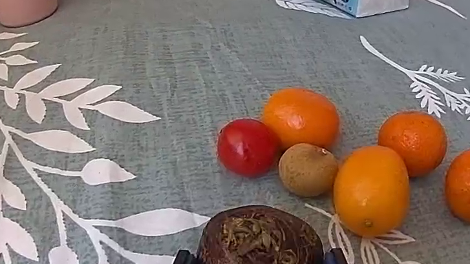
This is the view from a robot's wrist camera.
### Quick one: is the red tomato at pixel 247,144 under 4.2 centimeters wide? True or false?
true

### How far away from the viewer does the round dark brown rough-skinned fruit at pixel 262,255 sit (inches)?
4.5 inches

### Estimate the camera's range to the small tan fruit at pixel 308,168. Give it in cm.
18.4 centimeters

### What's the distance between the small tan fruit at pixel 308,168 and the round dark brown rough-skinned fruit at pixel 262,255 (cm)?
7.8 centimeters

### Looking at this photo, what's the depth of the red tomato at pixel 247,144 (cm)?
19.1 centimeters

